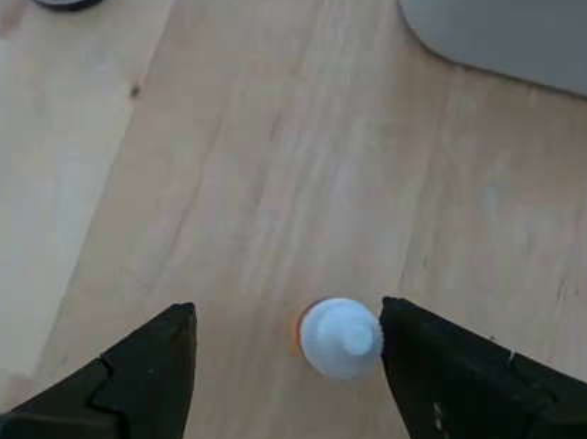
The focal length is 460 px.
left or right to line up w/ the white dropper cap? right
